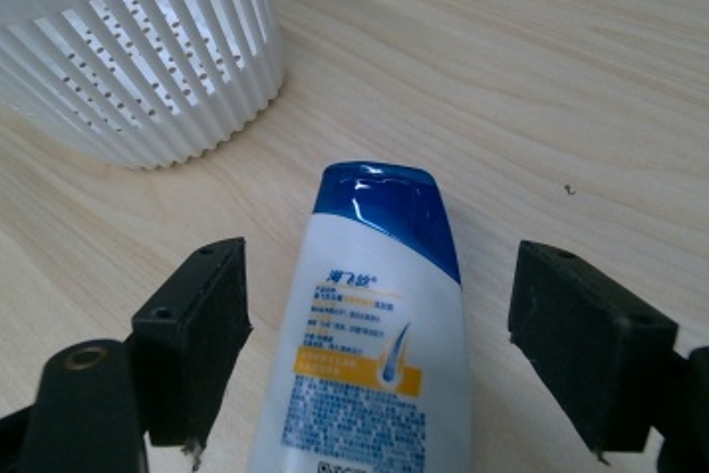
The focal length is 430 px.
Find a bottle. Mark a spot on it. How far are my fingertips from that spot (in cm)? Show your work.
Where the fingertips would meet: at (371, 259), depth ≈ 11.2 cm
Bottle: at (374, 334), depth ≈ 12.1 cm
Forward = object depth − fingertip depth = 12.1 − 11.2 = 0.9 cm
Right of the fingertips ≈ 0.2 cm
Down from the fingertips ≈ 2.2 cm
Total distance = √(forward² + right² + down²) = √(0.9² + 0.2² + 2.2²) = 2.4 cm
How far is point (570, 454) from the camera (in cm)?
13.2
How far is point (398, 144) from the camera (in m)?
0.187
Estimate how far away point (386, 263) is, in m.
0.128
